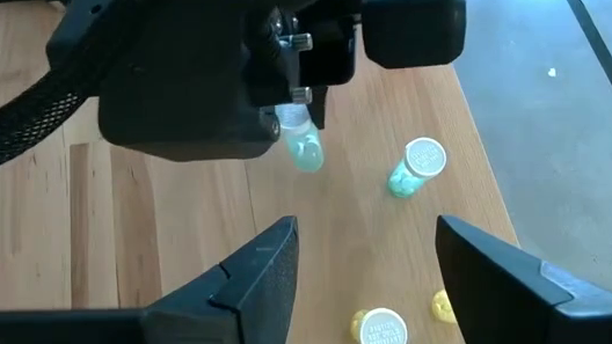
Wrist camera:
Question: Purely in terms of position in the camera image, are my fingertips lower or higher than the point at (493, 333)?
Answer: higher

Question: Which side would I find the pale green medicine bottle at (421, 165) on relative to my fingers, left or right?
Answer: right

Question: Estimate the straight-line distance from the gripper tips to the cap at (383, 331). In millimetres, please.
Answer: about 119 mm

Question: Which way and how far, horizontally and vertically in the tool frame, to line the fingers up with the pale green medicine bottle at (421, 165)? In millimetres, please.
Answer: 42 mm to the right / 28 mm down

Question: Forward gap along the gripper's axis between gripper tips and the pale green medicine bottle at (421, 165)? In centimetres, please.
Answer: about 12.8 cm

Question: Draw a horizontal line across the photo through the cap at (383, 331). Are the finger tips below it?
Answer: no

